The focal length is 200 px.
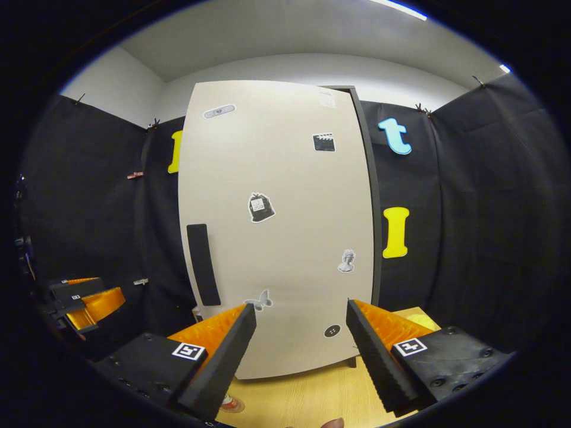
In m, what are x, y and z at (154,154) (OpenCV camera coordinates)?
(-0.794, -0.407, 0.903)

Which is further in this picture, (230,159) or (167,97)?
(167,97)

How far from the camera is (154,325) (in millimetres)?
829

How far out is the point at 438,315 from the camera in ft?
2.30

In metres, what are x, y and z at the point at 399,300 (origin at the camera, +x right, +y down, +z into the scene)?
(0.676, 0.584, 0.880)

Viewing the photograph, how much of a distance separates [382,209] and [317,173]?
72.1cm

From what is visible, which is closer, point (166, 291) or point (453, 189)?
point (453, 189)

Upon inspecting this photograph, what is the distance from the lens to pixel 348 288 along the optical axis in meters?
0.35

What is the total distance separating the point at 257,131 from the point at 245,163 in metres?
0.07

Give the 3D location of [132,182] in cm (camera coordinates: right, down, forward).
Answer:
(-91.7, -22.2, 86.2)

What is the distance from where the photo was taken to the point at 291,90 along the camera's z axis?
1.060 ft

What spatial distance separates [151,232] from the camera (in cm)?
90.3

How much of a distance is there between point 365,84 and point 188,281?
185.9 centimetres

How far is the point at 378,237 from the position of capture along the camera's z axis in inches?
14.04

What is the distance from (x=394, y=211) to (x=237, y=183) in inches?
34.74

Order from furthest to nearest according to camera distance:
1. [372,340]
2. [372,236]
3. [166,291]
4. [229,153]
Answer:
[166,291], [372,236], [229,153], [372,340]

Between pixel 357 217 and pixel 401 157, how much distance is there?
31.77 inches

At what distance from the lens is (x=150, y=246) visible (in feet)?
2.94

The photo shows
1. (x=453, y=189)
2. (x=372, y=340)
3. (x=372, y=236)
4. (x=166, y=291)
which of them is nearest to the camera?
(x=372, y=340)

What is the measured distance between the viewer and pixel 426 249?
0.85 meters

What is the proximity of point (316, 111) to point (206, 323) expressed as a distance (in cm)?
41.5

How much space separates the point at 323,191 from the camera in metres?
0.34

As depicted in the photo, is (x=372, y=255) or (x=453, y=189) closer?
(x=372, y=255)
